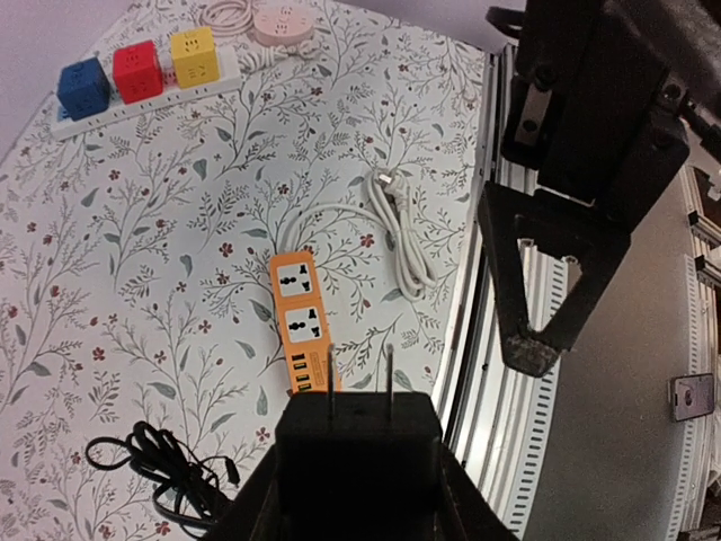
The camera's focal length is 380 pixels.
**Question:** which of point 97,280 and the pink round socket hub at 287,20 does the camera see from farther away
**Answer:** pink round socket hub at 287,20

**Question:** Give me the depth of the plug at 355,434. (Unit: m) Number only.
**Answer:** 0.071

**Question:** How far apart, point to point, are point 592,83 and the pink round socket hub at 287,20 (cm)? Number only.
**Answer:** 59.3

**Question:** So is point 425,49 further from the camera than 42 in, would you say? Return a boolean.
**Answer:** false

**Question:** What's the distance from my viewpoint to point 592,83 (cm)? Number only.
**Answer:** 10.3

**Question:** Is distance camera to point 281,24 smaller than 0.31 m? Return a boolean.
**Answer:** false

